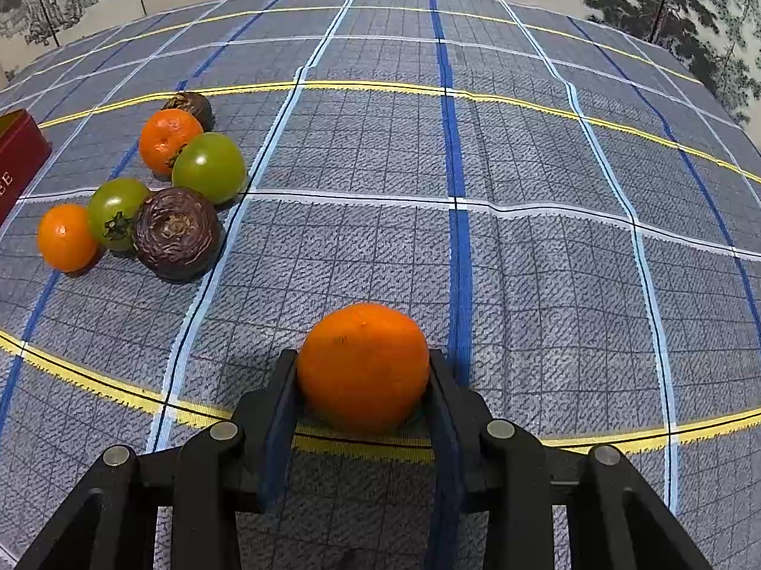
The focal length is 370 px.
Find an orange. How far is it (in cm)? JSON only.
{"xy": [363, 366], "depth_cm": 9.4}
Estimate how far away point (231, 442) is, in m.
0.07
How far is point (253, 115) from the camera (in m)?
0.22
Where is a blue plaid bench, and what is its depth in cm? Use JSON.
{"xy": [543, 248], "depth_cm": 15.0}
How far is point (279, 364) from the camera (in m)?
0.10
